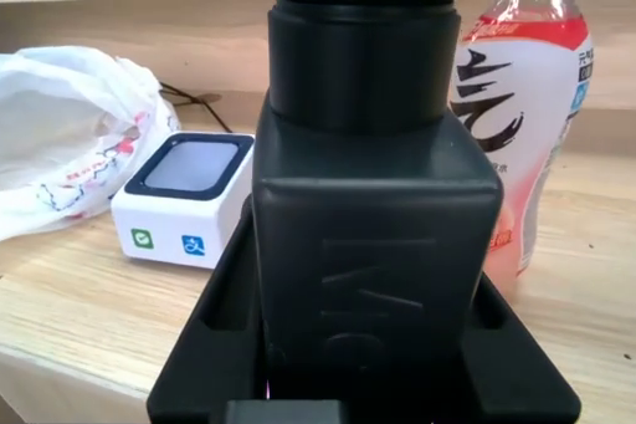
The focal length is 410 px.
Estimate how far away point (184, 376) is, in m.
0.070
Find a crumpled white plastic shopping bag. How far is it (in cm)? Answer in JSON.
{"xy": [26, 118], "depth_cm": 53.0}
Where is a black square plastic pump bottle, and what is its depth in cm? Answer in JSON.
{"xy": [368, 224], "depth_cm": 5.8}
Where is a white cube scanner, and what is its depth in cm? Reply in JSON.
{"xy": [183, 199], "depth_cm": 30.3}
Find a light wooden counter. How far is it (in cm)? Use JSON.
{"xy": [610, 323], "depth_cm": 26.4}
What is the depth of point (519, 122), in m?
0.190
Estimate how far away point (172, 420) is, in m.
0.064
